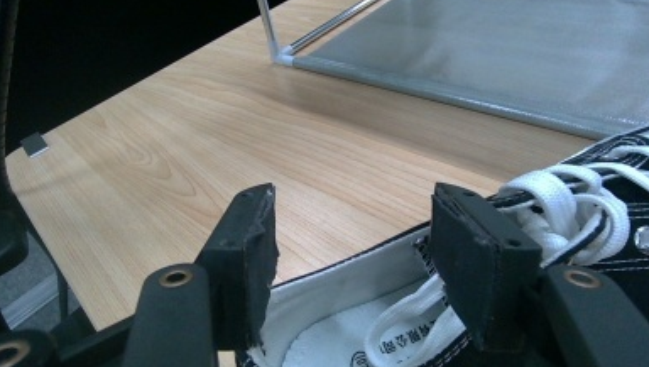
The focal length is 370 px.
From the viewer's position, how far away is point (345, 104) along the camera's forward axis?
1.089ft

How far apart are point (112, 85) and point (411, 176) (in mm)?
589

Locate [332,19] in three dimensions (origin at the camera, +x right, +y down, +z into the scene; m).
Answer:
(0.010, -0.208, 0.470)

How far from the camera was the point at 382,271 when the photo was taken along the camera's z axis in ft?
0.492

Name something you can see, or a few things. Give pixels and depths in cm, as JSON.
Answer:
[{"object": "two-shelf metal rack", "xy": [512, 46], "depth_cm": 33.8}]

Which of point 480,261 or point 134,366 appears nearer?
point 134,366

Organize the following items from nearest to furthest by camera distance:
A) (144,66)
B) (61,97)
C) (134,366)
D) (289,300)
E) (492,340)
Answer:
(134,366) → (492,340) → (289,300) → (61,97) → (144,66)

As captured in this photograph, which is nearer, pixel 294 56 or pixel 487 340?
pixel 487 340

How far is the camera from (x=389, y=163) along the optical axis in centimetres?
26.4

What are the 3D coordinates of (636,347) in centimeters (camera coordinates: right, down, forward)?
(4.2, 2.2, 4.9)

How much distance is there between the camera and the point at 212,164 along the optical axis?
306 millimetres

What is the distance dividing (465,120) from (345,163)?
0.321 feet

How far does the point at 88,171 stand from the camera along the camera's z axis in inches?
13.31

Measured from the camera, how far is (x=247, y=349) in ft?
0.250

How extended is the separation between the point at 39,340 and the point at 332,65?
0.360m

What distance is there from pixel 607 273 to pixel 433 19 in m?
0.359

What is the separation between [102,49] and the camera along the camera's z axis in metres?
0.588

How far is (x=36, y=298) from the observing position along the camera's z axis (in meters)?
1.056
